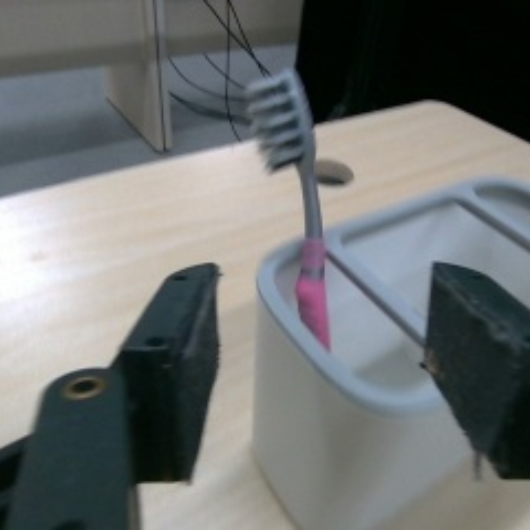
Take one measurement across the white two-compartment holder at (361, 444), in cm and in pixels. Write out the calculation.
Actual size ≈ 17.5 cm
Opposite edges: (263, 471), (524, 186)
Size in pixels = √((524 − 263)² + (471 − 186)²) = 386 px
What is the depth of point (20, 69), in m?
1.353
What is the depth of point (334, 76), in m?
1.534
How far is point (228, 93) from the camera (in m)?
2.028
